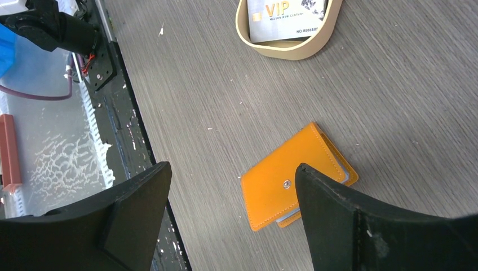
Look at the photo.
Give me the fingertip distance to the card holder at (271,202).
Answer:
around 11.8 centimeters
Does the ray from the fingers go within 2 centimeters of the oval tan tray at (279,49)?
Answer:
no
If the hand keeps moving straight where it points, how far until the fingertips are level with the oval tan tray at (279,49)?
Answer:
around 14.2 centimeters
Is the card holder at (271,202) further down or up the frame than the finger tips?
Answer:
down
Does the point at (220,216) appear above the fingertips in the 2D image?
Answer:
no
